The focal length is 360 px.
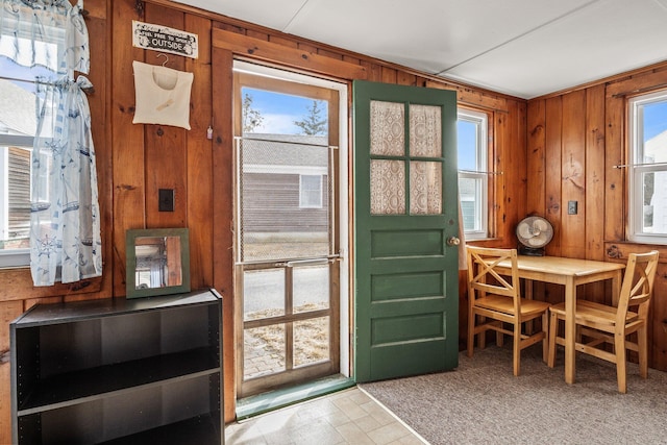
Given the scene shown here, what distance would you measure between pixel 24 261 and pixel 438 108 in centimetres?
263

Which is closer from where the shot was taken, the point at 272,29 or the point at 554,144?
the point at 272,29

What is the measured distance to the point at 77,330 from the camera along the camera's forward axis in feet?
5.35

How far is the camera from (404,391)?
2371 mm

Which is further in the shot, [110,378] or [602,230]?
[602,230]

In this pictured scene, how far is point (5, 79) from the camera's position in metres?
1.56

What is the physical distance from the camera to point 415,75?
9.22ft

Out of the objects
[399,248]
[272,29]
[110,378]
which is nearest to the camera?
[110,378]

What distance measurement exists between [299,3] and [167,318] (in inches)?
69.8

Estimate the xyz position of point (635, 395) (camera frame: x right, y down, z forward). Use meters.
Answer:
(1.97, 1.13, 2.32)

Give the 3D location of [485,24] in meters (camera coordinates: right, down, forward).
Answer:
(0.90, -1.18, 2.12)

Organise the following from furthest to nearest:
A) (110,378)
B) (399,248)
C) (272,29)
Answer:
(399,248)
(272,29)
(110,378)

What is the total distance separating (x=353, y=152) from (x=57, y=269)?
1.74 meters

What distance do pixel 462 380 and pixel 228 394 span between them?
5.23ft

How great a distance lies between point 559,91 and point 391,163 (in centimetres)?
195

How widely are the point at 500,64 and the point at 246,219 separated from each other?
7.26ft

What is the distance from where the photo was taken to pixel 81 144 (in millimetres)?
1602

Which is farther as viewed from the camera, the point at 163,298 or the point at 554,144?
the point at 554,144

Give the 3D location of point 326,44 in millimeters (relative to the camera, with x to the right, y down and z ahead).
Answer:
(-45, -1173, 2344)

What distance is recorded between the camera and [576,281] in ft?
8.20

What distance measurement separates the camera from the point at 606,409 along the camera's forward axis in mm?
2164

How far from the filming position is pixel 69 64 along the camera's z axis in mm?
1573

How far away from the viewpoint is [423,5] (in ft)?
6.30
